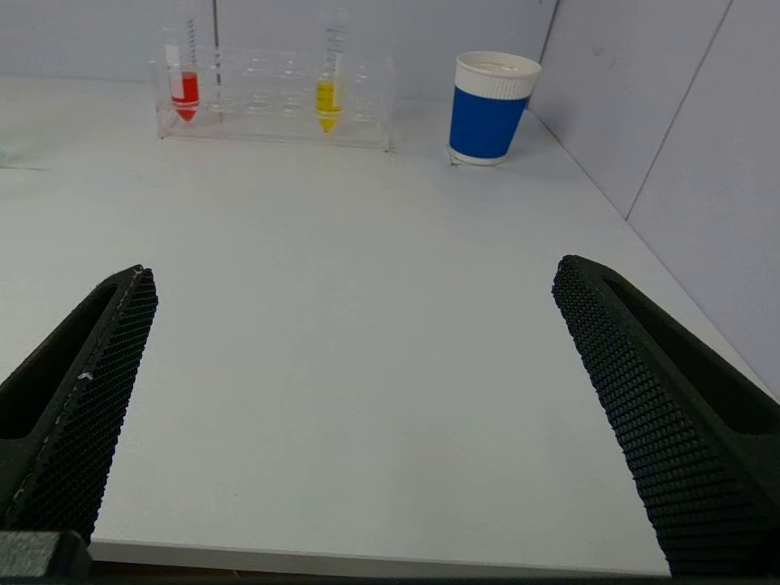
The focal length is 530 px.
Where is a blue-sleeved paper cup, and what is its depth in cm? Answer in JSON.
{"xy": [496, 75], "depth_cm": 45.9}
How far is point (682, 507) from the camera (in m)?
0.079
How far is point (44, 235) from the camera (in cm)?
38.2
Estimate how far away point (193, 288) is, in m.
0.341
